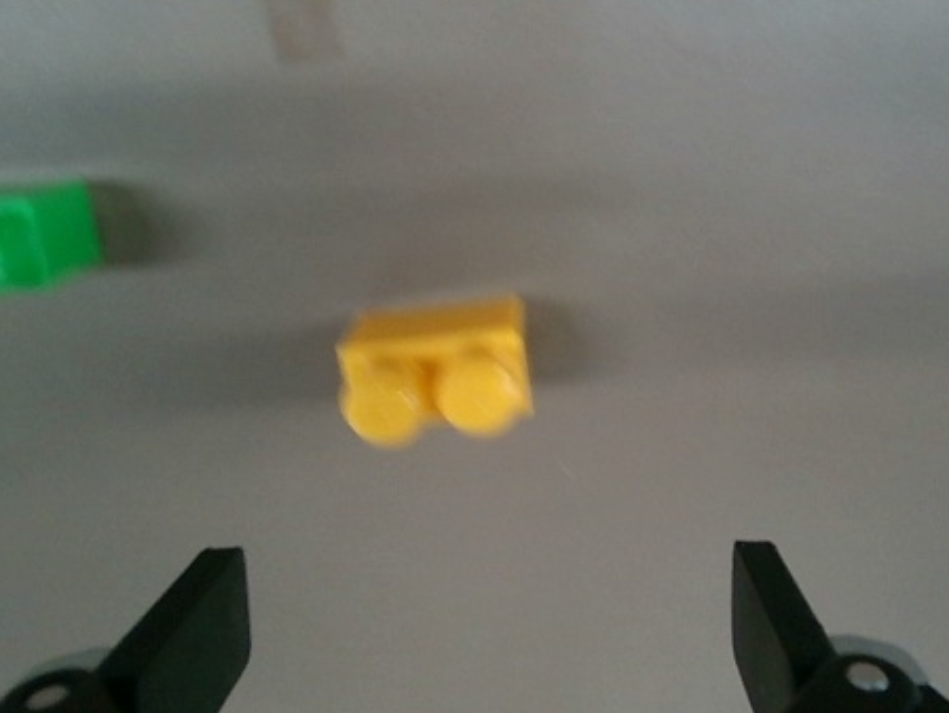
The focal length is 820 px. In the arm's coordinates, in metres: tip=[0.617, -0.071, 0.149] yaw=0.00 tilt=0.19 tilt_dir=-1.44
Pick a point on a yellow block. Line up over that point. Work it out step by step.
Yellow block: pixel (447, 362)
Going straight down, the gripper lands at: (505, 326)
Offset right in the image ≈ -0.020 m
Offset up in the image ≈ -0.009 m
Image right, in the arm's axes = (cos(yaw), sin(yaw)) = (cos(0.00), sin(0.00)) = (1.000, 0.000)
Image up, in the arm's axes = (-sin(yaw), cos(yaw)) = (0.000, 1.000)
Move = offset right × image right + offset up × image up = -0.020 × (1.000, 0.000) + (-0.009) × (0.000, 1.000) = (-0.020, -0.009) m
Goal = tip + move = (0.617, -0.071) + (-0.020, -0.009) = (0.597, -0.080) m
Distance to move = √((-0.020)² + (-0.009)²) = 0.022 m
Lined up to begin with (within 0.02 m)? 0.022 ≥ 0.02, so no
